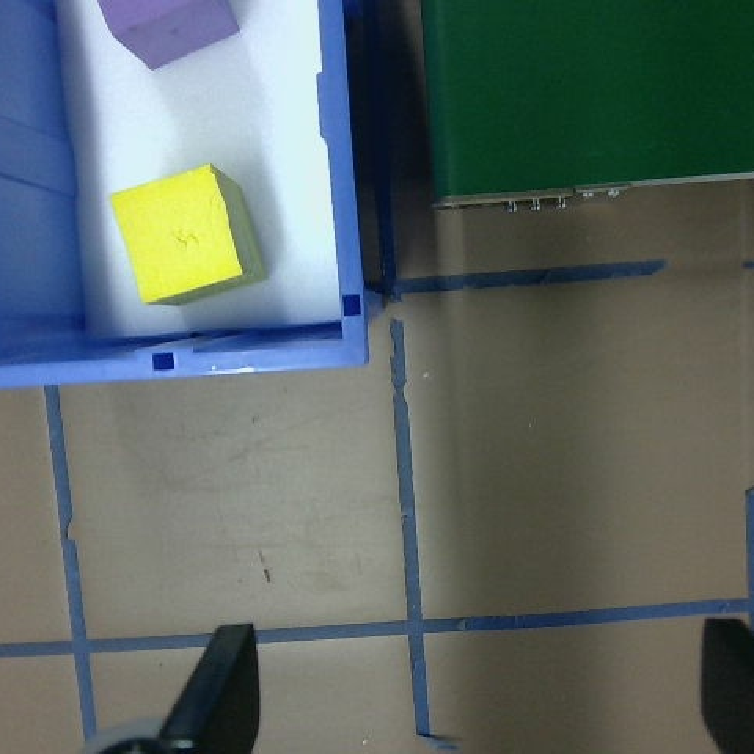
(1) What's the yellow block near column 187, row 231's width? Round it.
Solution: approximately 7 cm
